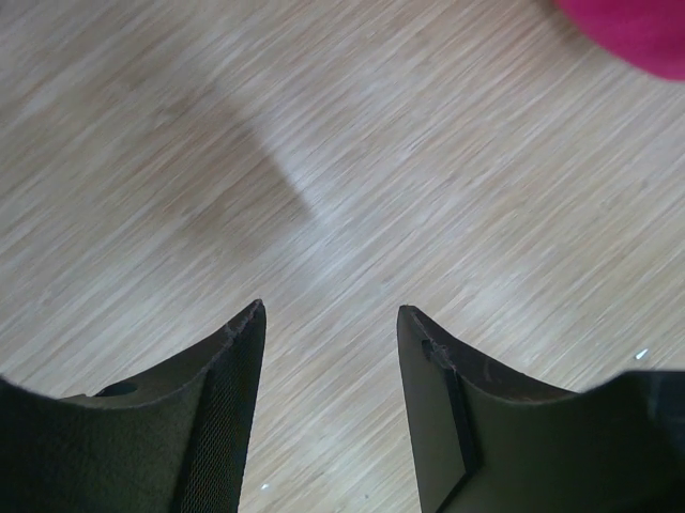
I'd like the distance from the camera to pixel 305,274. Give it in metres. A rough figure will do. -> Estimated at 0.21 m.
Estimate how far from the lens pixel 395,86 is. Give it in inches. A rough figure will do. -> Maybe 8 in.
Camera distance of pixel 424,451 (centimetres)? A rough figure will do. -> Around 11 cm.
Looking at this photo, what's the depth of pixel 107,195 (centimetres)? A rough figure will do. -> Depth: 17 cm.
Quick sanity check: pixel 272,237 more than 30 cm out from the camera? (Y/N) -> N
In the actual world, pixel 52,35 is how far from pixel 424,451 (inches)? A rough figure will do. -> It's about 7 in.
